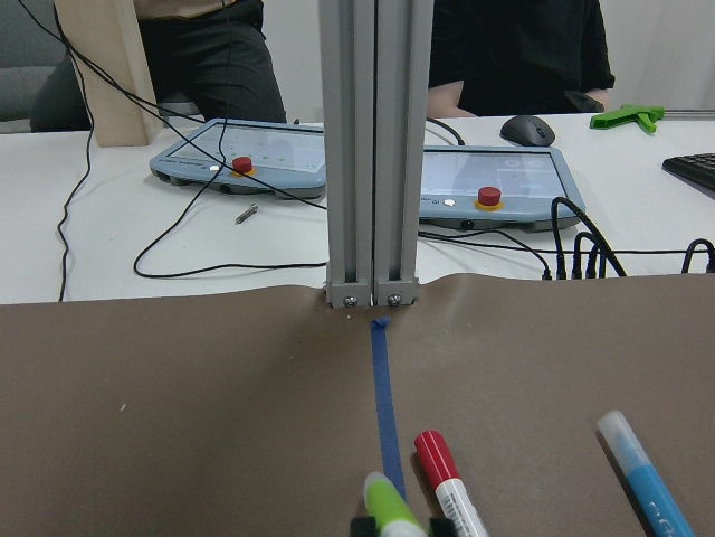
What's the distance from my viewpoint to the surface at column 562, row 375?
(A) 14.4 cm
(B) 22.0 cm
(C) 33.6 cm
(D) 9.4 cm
(C)
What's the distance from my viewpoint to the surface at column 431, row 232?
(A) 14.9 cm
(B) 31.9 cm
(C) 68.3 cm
(C)
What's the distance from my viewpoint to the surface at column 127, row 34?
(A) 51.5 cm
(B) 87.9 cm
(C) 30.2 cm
(B)
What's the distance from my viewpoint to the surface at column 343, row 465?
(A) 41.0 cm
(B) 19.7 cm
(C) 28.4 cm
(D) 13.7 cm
(C)
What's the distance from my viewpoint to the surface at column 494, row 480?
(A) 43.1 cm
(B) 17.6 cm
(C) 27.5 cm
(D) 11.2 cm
(C)
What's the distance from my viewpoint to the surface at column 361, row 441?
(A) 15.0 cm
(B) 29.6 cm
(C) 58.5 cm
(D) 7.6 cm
(B)
